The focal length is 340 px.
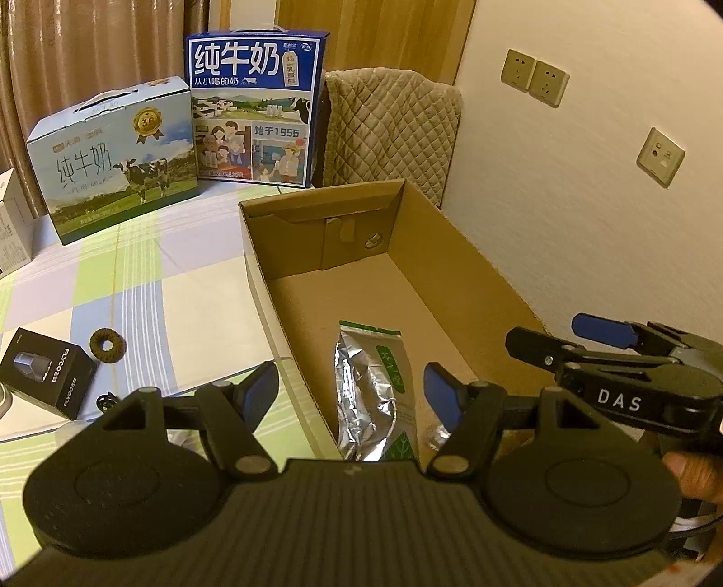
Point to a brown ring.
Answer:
(105, 345)

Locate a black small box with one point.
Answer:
(45, 379)

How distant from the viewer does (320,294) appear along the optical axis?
0.431 metres

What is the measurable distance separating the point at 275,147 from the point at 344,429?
455mm

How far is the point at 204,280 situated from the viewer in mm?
420

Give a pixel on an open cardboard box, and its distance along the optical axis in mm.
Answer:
(452, 234), 359 mm

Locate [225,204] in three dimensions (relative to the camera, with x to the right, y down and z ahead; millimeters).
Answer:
(-215, -139, 534)

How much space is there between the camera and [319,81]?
1.472 ft

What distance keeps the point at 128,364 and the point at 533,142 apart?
858 mm

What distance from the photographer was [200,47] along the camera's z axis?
390mm

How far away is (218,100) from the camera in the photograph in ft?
1.513

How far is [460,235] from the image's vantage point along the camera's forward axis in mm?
348

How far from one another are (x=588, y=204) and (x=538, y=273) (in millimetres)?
230

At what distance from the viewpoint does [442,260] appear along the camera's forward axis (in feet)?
1.280

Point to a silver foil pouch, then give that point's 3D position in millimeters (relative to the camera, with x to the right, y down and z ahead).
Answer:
[375, 388], at (22, 96, 309)

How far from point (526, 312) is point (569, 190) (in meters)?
0.507

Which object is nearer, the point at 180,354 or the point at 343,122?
the point at 180,354

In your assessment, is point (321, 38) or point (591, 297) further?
point (591, 297)

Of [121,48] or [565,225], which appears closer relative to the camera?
[565,225]

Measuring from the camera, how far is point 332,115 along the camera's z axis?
60.2cm

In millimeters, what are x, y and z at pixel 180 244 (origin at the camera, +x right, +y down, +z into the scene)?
(-257, -64, 457)
